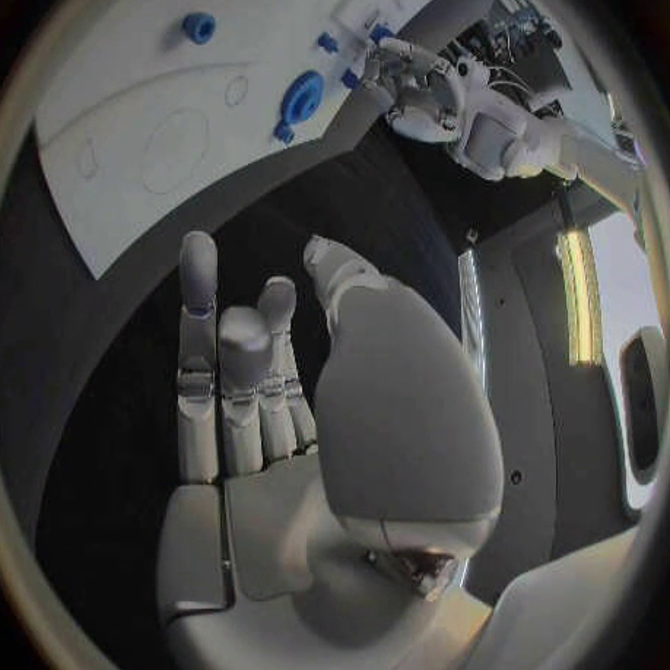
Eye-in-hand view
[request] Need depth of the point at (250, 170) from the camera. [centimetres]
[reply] About 21.6 centimetres
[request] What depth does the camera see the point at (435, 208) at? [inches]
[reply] About 75.8 inches
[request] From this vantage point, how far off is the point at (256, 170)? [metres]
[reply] About 0.228 metres
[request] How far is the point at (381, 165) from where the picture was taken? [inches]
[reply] About 56.4 inches
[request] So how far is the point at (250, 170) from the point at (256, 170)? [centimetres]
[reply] About 1.5 centimetres
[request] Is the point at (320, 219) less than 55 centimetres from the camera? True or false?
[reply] False
